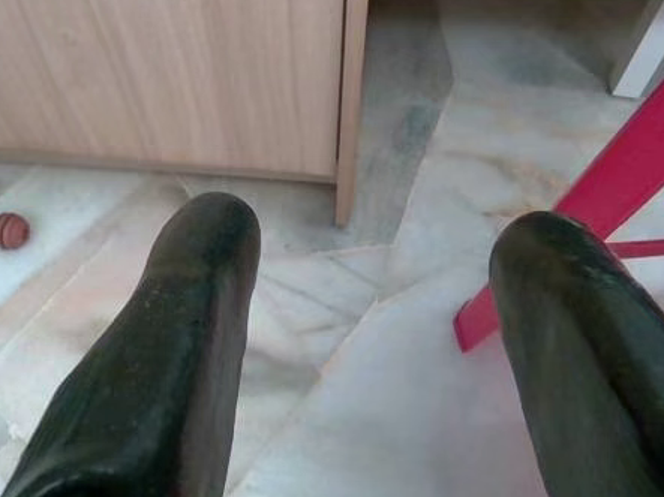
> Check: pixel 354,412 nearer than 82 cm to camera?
yes
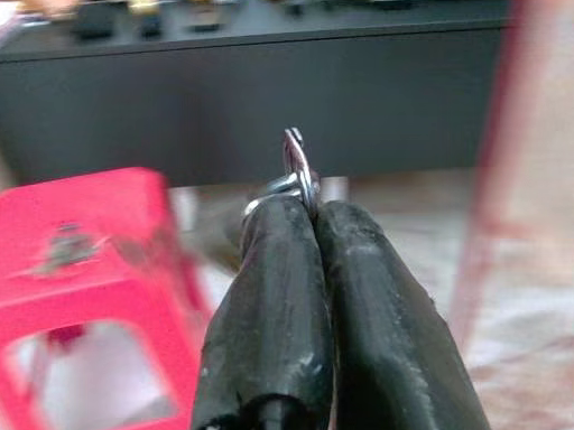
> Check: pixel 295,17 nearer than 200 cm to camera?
yes
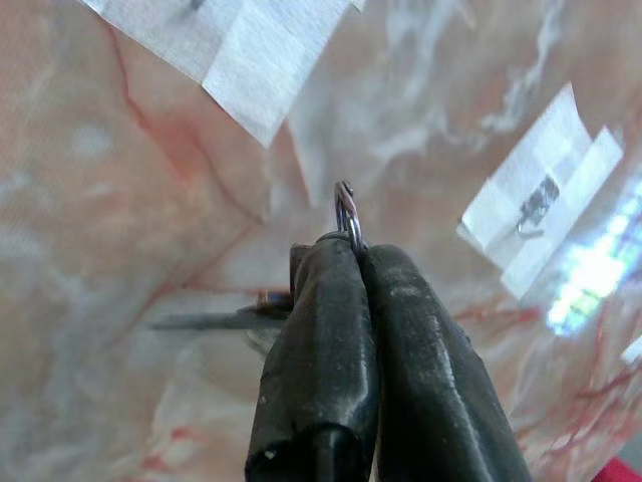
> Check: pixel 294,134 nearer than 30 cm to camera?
yes
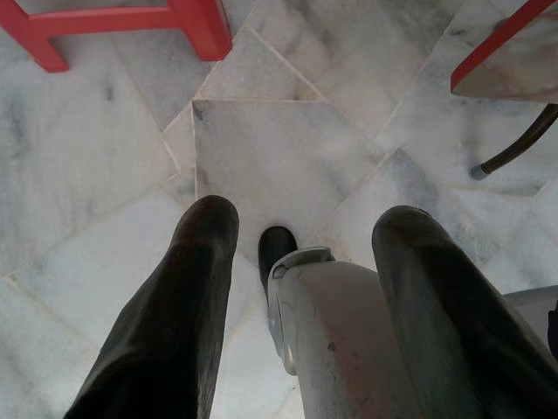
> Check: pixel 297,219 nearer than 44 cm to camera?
no
